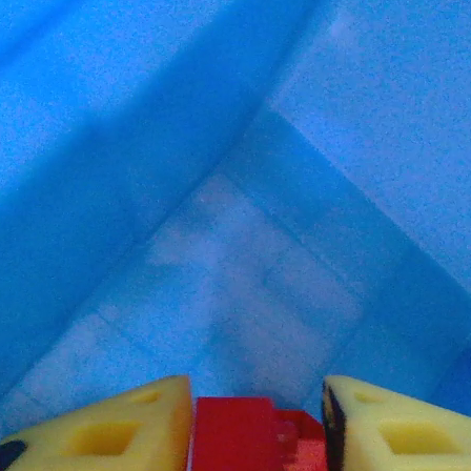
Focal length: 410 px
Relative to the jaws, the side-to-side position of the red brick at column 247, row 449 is 0.2 centimetres to the left.
